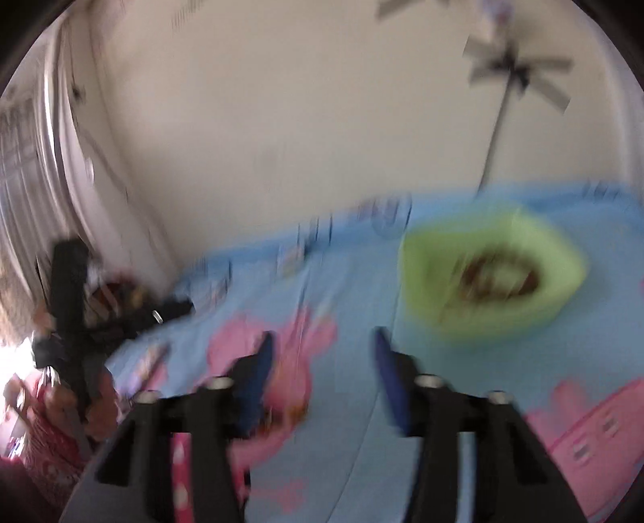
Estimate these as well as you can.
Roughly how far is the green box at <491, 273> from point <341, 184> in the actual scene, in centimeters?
roughly 31.2 centimeters
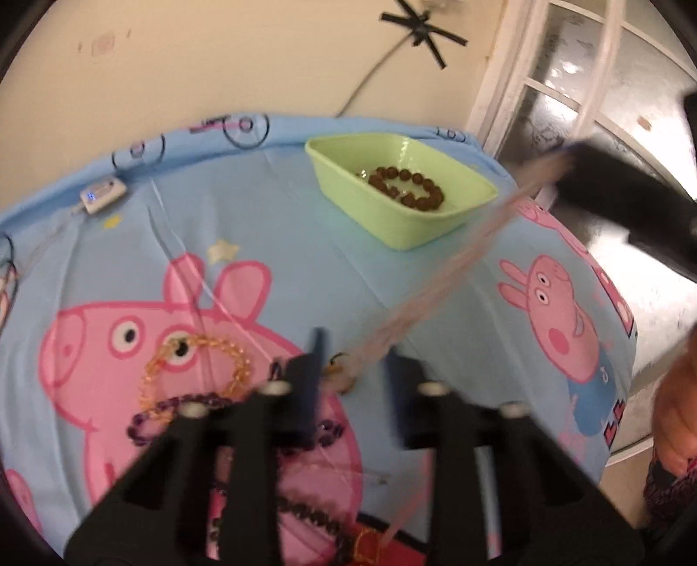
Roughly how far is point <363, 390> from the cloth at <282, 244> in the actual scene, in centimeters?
roughly 13.2 centimeters
